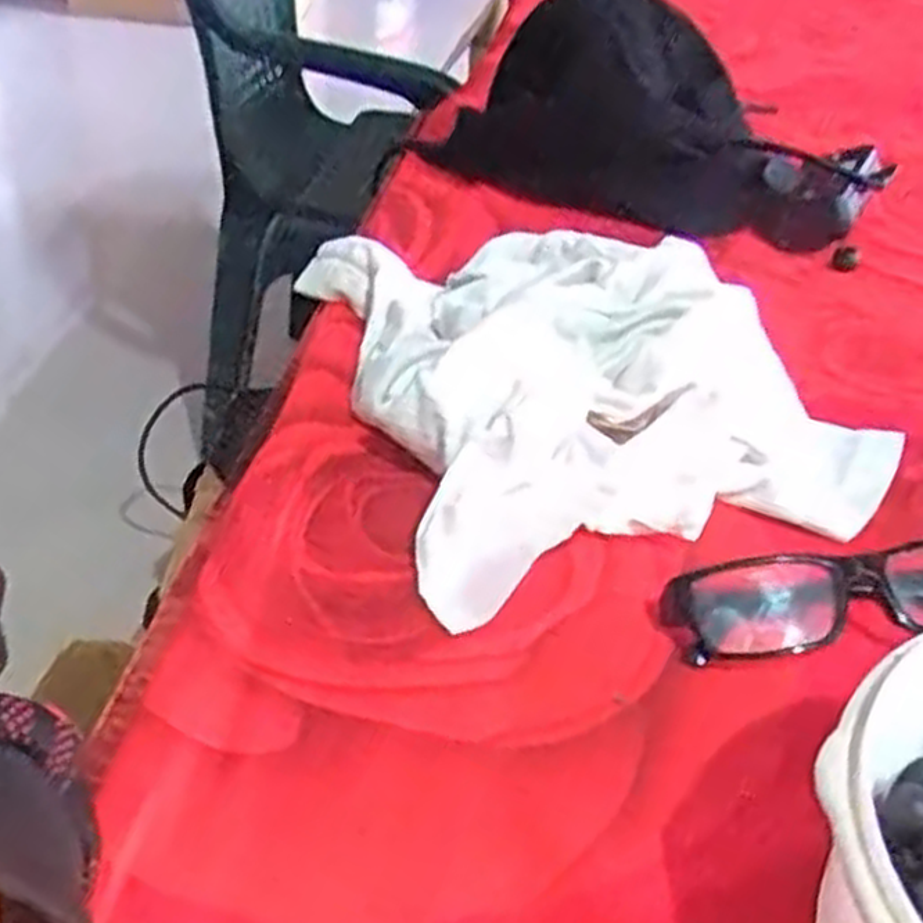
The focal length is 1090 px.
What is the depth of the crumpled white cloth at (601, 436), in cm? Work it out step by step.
Endpoints: (381, 432), (904, 436)
Actual span ≈ 23.8 cm
Span in pixels = sqrt((904 - 381)^2 + (436 - 432)^2) = 523 px
Distance = focal length * actual span / span in pixels = 1090 * 23.8 / 523 = 49.6 cm
